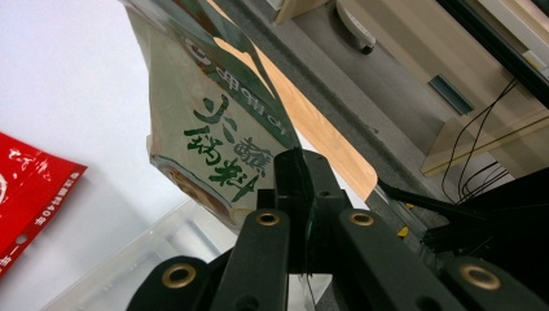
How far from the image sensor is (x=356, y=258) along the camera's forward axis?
0.195 feet

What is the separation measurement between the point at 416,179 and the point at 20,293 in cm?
155.6

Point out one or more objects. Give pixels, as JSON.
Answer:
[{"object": "grey-green sauce packet", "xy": [211, 122]}]

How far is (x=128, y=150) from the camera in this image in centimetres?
32.3

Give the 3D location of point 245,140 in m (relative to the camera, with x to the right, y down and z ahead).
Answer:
(-0.013, -0.006, 0.125)

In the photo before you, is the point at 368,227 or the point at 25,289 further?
the point at 25,289

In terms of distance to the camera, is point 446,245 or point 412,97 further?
point 412,97

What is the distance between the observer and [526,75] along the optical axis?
31.55 inches

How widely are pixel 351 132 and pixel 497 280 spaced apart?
1418 millimetres

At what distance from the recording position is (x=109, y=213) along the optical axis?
0.29m

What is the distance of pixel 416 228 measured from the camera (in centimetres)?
130.0

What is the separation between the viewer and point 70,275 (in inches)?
9.92

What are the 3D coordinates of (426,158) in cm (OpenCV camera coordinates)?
(85.3, 2.0, 156.5)

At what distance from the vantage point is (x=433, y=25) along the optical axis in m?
1.13

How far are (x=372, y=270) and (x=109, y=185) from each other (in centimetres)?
31.2

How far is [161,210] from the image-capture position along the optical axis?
309mm

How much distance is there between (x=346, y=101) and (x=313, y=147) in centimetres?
112.8

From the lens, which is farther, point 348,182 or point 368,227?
point 348,182
